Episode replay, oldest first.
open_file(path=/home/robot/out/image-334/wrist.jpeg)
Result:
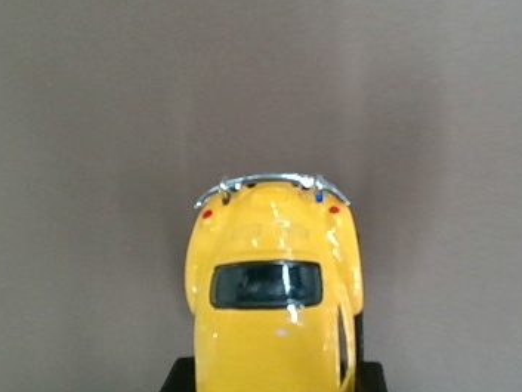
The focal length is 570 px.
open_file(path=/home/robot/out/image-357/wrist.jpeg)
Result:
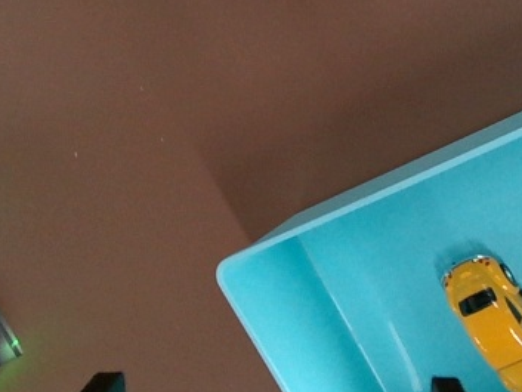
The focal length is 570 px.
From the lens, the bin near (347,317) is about 45.0 centimetres away.
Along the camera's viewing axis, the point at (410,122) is 38.0 centimetres out.
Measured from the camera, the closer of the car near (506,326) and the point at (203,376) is the car near (506,326).
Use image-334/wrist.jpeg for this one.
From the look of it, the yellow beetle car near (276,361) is 13.7 centimetres from the camera.
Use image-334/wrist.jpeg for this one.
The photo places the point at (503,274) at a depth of 17.4 centimetres.
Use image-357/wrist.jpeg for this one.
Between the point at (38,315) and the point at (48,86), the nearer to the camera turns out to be the point at (48,86).
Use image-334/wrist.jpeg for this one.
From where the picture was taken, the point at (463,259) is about 17.5 centimetres away.
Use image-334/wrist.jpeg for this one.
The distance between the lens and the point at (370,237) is 17.9 centimetres.
